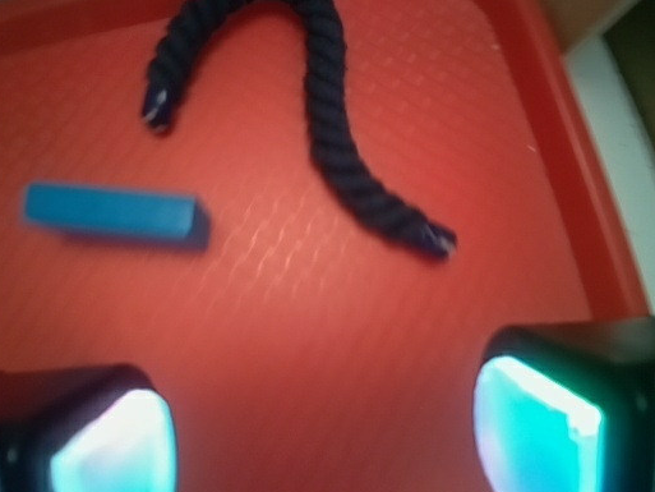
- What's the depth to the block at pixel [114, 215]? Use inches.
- 5.5 inches.
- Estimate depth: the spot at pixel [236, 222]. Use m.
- 0.170 meters.
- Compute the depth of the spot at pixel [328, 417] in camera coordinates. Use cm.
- 16.2 centimeters.
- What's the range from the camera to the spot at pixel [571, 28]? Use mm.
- 172 millimeters.
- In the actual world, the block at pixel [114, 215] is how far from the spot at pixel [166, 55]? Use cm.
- 7.2 centimeters.
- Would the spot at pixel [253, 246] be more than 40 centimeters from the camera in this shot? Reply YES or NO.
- NO.
